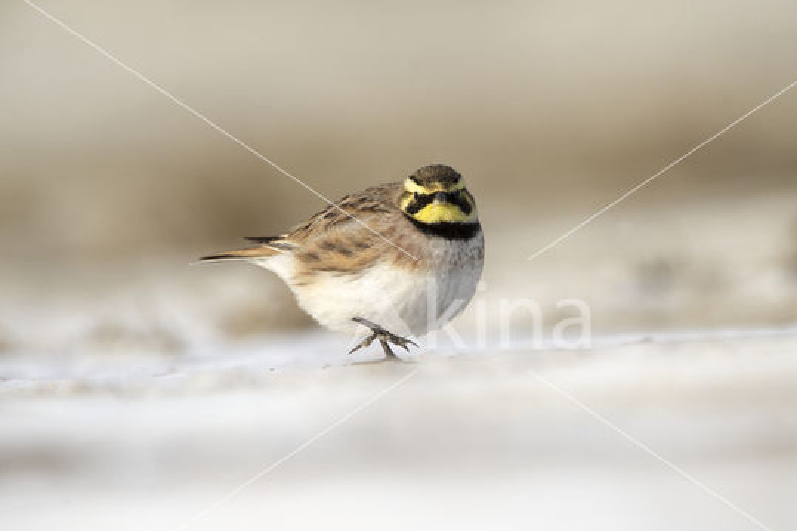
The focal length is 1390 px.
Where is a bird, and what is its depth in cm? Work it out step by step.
Location: (380, 259)
Opposite edges: (203, 262), (481, 238)
Size in the image = sqrt((481 - 203)^2 + (262 - 238)^2) = 279 px
Actual size: about 12.5 cm
Distance from the camera = focal length * actual size / size in the image = 1390 * 12.5 / 279 = 62.3 cm
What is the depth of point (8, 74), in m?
0.72
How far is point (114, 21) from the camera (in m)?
0.72
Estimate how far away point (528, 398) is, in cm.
49.5
